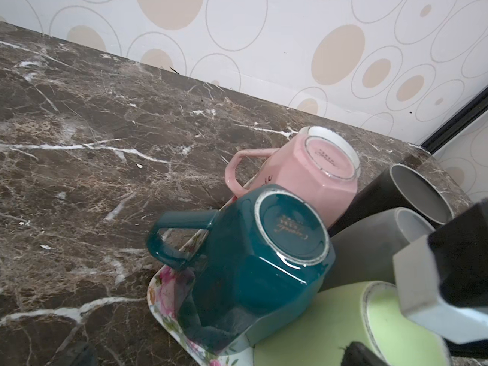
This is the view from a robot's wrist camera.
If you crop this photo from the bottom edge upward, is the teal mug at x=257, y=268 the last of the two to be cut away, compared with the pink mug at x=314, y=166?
no
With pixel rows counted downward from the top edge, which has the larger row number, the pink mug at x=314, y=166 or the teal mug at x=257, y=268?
the teal mug
